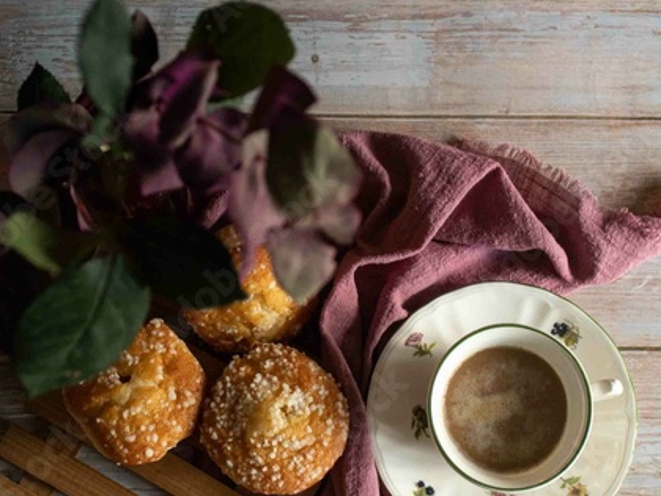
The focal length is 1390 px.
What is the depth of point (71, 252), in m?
0.62
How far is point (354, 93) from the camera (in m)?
0.81
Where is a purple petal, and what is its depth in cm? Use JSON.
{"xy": [252, 200], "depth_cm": 56.5}
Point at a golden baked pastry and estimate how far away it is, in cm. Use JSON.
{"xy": [274, 421], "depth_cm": 73.2}
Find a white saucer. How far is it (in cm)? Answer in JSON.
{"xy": [433, 471], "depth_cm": 76.9}
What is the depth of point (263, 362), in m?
0.75
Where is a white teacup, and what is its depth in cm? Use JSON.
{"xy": [572, 407], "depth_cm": 74.8}
